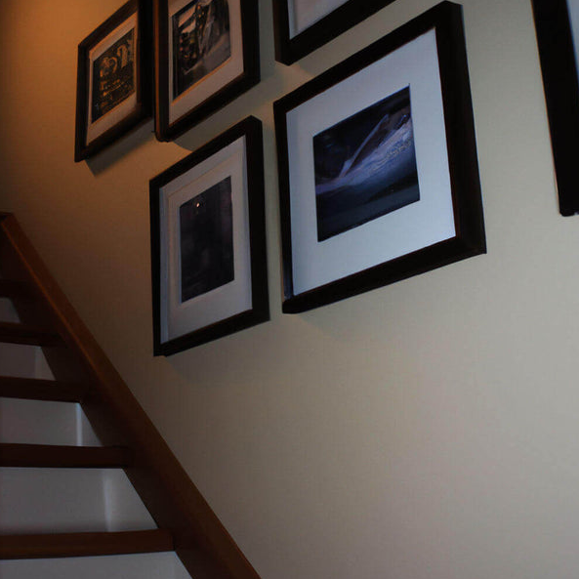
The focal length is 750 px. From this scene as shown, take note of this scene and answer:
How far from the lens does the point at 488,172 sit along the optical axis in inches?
49.7

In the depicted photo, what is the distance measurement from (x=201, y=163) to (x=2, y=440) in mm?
992

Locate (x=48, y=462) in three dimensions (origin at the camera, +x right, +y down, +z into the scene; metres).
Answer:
(-0.61, 0.44, 1.91)

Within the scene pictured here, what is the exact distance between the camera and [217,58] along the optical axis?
1.94 metres

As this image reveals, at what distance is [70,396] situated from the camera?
88.9 inches

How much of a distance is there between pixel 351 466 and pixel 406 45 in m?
0.80

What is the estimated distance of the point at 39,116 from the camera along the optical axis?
2.92 m

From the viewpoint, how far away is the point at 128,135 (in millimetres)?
2329

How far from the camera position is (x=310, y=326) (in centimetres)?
158

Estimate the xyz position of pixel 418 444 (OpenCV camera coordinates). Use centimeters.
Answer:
(22, 27, 131)

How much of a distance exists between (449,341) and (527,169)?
310mm

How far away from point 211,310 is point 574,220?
0.94 m

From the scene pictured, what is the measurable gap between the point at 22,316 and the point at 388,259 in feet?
5.73

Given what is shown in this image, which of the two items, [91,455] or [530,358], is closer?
[530,358]

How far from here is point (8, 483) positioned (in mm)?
1909

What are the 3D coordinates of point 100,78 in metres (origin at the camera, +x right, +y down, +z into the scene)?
(-0.63, -0.70, 2.51)

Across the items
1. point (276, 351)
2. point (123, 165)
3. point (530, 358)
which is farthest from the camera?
point (123, 165)

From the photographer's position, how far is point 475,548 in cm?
119

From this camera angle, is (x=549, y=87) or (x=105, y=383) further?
(x=105, y=383)

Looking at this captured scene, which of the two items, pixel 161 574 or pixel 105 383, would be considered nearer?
pixel 161 574

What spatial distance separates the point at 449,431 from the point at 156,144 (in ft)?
4.34

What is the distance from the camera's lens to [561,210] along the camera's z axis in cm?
112

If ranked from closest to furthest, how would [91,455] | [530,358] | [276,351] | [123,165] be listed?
[530,358] < [276,351] < [91,455] < [123,165]
